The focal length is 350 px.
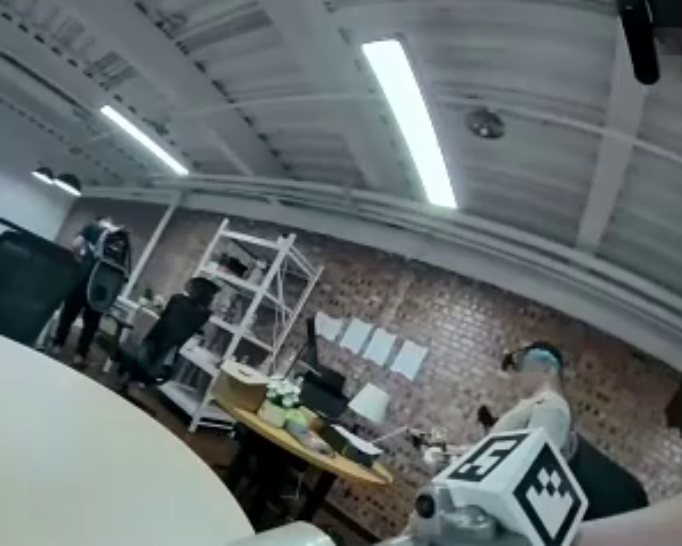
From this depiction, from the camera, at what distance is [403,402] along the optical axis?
2699mm

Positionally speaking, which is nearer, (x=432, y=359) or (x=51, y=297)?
(x=51, y=297)

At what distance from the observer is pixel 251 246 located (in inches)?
139.43

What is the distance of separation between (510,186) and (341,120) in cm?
131.4

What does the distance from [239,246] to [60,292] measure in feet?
8.87

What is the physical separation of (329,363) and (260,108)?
2.51 meters

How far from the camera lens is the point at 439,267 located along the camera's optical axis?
123.60 inches

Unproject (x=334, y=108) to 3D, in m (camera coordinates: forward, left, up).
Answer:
(2.621, 0.032, 1.201)

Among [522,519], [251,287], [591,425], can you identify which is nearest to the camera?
[522,519]

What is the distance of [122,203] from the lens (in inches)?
196.03

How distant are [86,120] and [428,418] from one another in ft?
18.30

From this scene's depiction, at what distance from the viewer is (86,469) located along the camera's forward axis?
1.104 ft

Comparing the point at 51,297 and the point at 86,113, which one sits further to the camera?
the point at 86,113

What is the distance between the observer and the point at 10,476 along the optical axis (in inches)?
9.26

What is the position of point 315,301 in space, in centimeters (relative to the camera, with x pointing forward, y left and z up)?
(348.8, 24.6, -27.7)

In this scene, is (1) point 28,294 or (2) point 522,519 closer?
(2) point 522,519

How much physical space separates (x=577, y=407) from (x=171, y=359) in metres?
3.03

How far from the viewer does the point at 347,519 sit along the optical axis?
2366 millimetres

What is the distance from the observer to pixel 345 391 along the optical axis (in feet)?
9.62

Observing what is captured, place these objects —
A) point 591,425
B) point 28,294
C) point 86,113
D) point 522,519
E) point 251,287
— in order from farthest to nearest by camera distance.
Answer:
point 86,113 > point 251,287 > point 591,425 > point 28,294 > point 522,519

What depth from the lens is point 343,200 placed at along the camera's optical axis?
3.47m

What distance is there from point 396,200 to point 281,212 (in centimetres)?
154.4

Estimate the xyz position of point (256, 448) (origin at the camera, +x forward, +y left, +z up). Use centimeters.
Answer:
(141.8, 38.7, -79.3)
